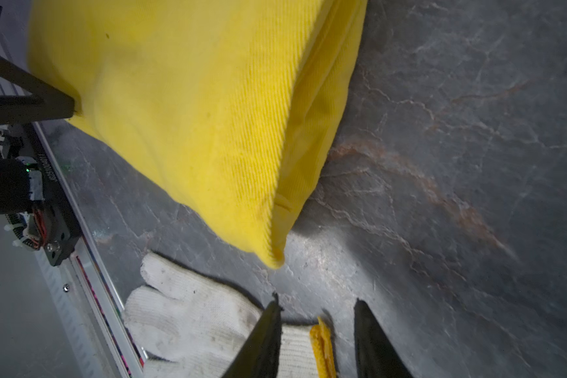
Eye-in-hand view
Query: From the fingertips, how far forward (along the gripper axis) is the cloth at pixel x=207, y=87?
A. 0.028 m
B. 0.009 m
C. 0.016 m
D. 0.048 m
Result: D
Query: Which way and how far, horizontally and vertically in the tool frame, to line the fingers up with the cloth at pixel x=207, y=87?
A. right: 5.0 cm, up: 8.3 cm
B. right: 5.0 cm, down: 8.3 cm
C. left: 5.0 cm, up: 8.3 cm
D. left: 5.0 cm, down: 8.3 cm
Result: C
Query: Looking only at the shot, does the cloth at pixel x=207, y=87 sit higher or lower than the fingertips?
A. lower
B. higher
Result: B
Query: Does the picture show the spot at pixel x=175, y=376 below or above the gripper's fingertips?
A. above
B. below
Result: B
